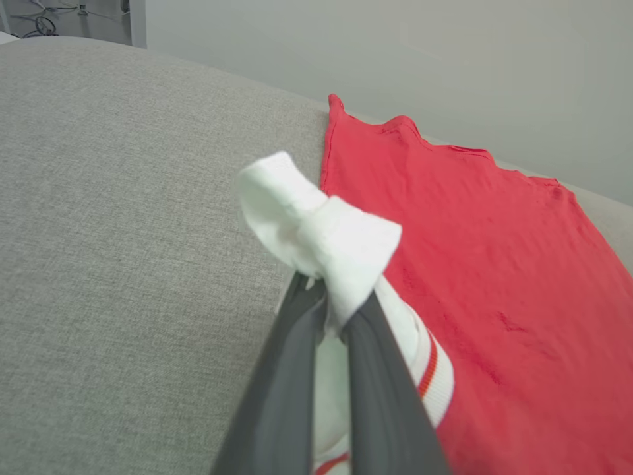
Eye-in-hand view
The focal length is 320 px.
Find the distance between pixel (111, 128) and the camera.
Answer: 24.3 centimeters
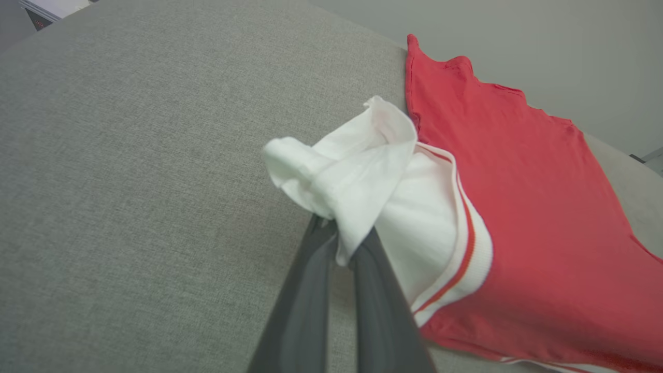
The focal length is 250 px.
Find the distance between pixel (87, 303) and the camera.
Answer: 12.7 centimeters
